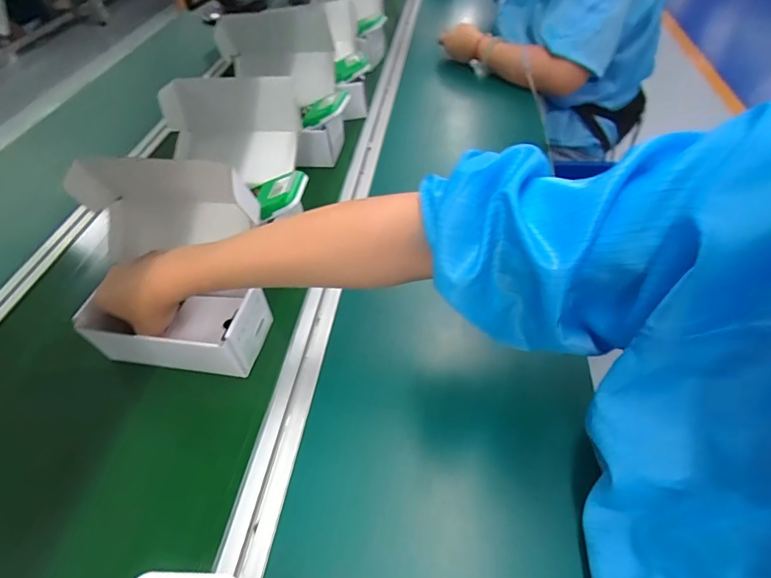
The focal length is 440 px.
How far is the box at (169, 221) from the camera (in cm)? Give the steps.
Edges: (170, 159), (170, 369)
Actual span: about 23.3 cm
Apparent span = 369 - 159 = 210 px
Depth = focal length * actual span / apparent span = 440 * 23.3 / 210 = 48.8 cm
